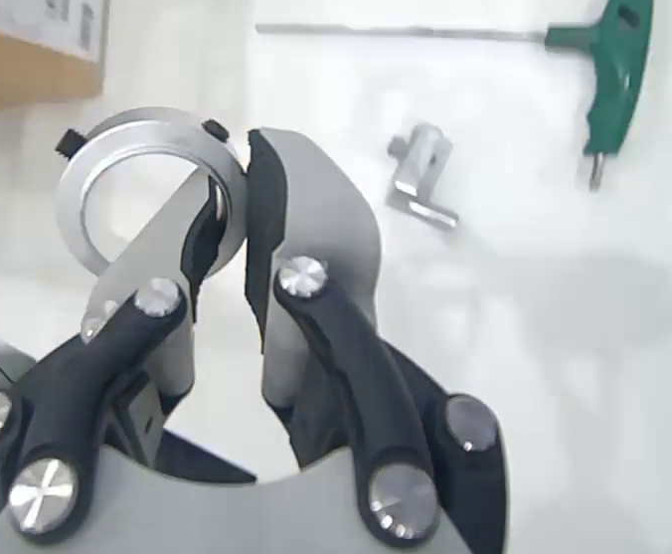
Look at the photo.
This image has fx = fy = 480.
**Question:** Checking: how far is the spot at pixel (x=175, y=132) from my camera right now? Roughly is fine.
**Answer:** 11 cm from the camera.

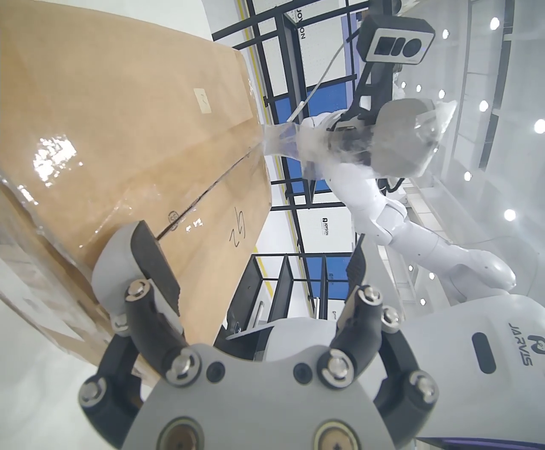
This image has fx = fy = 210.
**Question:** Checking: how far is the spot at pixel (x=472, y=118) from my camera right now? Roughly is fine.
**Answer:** 326 cm from the camera.

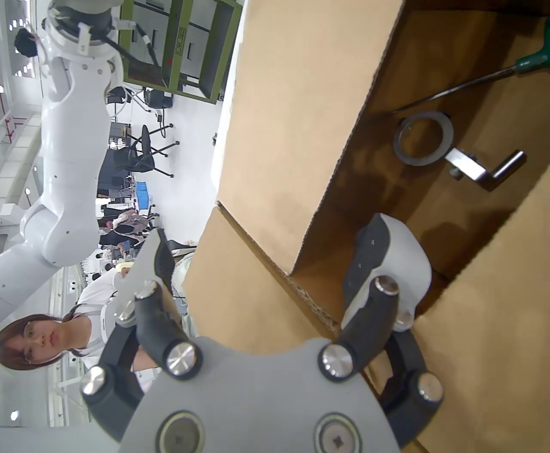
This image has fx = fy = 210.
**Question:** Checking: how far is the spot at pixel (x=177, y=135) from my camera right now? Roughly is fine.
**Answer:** 269 cm from the camera.

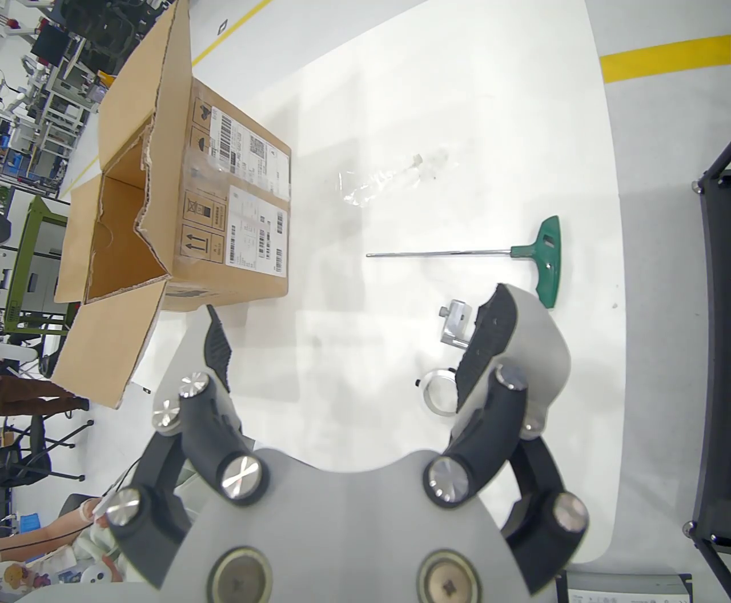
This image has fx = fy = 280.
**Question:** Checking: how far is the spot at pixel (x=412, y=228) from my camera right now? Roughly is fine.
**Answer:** 30 cm from the camera.

